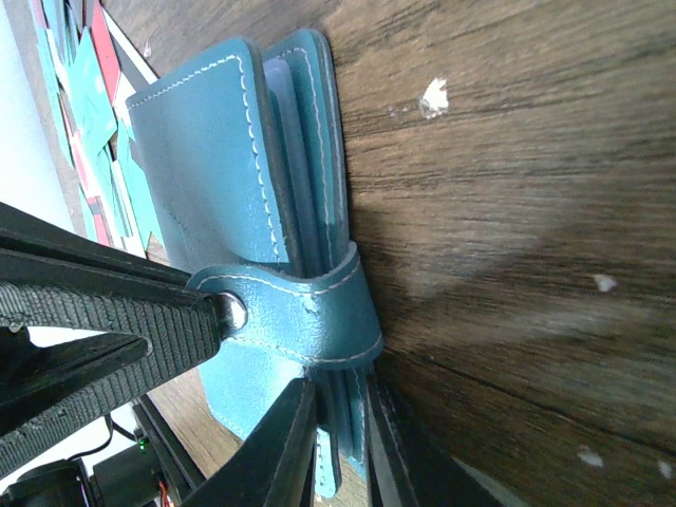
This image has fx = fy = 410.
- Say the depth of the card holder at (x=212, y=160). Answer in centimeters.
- Around 9.2 centimeters.
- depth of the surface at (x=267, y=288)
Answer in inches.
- Around 3.4 inches.
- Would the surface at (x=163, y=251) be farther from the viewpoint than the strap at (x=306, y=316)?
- Yep.
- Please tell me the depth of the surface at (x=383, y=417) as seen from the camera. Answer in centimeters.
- Around 7.5 centimeters.
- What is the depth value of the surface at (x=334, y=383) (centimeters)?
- Around 9.3 centimeters.
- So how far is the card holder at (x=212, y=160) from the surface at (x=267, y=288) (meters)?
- Around 0.032 meters.
